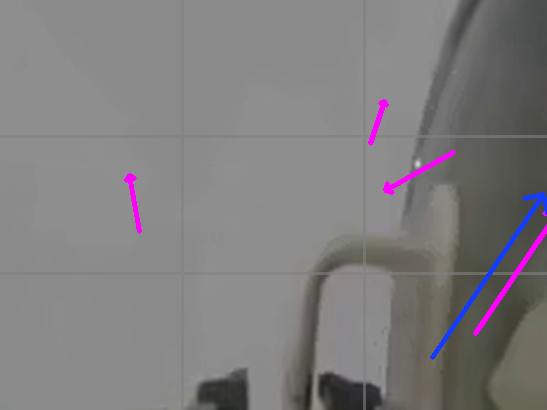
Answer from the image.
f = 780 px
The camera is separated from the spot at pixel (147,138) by 503 millimeters.
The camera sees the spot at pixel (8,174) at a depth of 498 millimeters.
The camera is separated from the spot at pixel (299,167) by 512 millimeters.
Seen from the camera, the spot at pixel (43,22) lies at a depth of 494 millimeters.
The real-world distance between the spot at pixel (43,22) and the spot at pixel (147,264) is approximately 169 millimeters.
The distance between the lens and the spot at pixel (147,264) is 507 millimeters.
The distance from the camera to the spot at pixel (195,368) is 512 millimeters.
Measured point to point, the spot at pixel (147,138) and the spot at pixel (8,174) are 93 millimeters apart.
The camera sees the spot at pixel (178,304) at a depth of 510 millimeters.
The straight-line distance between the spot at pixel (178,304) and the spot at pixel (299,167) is 120 millimeters.
